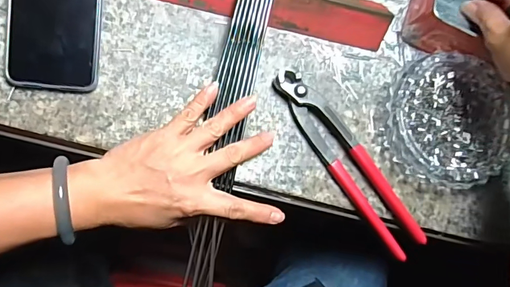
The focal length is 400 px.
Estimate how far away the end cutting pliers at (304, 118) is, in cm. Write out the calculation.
Opposite edges: (286, 70), (419, 243)
True span across the view: about 19.9 cm
Apparent span = sqrt((419 - 286)^2 + (243 - 70)^2) = 218 px
Distance = focal length * true span / apparent span = 400 * 19.9 / 218 = 36.5 cm
